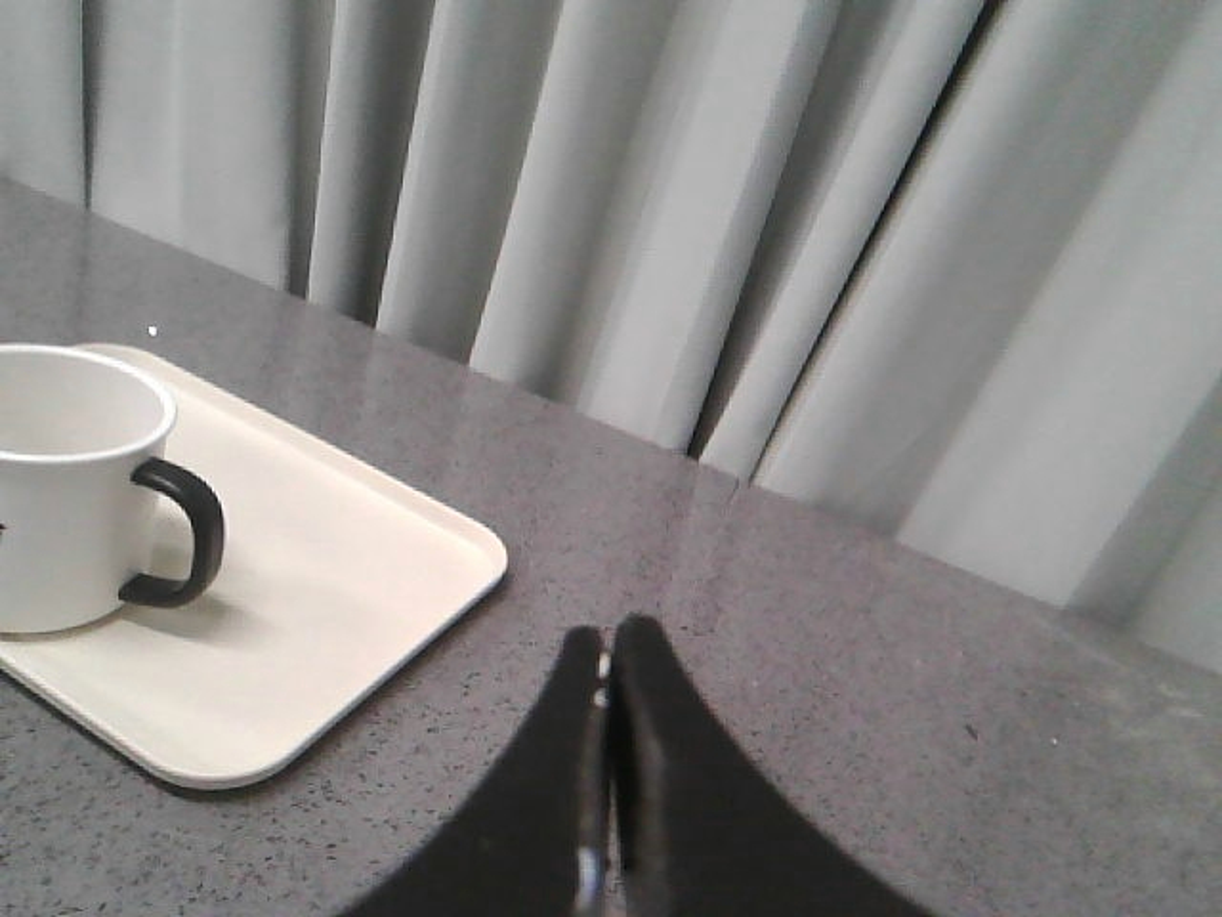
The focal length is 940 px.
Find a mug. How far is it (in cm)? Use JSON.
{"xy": [67, 490], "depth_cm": 34.7}
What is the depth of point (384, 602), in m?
0.46
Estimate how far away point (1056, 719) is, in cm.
54.3
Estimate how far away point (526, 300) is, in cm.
71.2
